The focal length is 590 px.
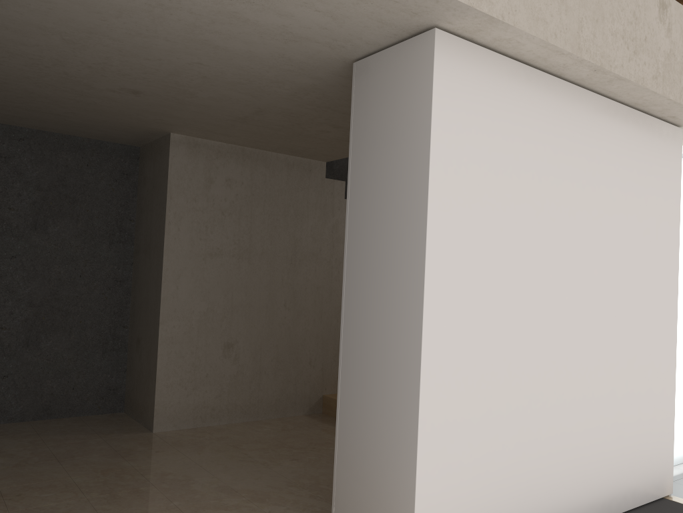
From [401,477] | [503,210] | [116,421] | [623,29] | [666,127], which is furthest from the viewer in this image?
[116,421]

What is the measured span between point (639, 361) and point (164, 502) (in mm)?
3014

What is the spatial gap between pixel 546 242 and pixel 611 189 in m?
0.72

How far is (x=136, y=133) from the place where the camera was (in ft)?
16.7

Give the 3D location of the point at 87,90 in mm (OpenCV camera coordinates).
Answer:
(-1673, -1090, 3888)

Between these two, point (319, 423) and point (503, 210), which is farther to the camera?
point (319, 423)

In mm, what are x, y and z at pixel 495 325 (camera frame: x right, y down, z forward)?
(752, 336, 2881)

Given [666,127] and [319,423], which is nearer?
[666,127]

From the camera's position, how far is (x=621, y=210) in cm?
358

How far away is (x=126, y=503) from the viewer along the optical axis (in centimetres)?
340

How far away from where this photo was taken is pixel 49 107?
4.36 meters

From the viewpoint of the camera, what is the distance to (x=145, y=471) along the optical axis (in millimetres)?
3950

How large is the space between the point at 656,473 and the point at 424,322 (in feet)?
7.78

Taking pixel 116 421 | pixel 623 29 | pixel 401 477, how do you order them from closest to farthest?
1. pixel 401 477
2. pixel 623 29
3. pixel 116 421

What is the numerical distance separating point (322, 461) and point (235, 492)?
2.82 feet

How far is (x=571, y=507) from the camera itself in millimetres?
3266

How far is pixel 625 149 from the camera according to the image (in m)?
3.61

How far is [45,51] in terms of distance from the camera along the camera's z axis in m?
3.21

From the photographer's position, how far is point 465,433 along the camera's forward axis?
108 inches

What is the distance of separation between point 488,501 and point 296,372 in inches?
121

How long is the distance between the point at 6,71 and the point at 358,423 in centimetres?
294

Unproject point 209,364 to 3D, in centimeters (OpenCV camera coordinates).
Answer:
(-115, 94, 518)

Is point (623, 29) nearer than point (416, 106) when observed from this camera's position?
No
